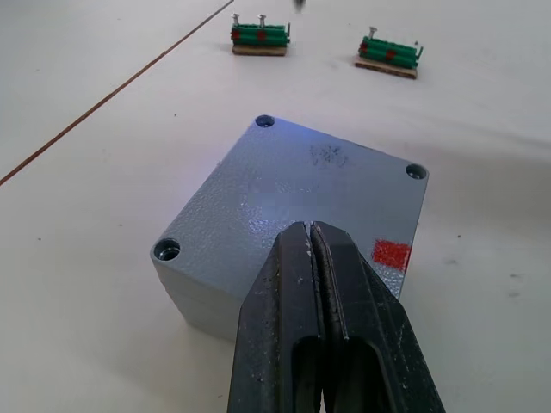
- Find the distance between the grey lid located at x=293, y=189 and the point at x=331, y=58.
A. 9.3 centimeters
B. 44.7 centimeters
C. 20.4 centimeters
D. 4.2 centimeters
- C
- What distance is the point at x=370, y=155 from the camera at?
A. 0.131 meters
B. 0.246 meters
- A
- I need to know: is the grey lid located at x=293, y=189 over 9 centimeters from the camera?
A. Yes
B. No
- A
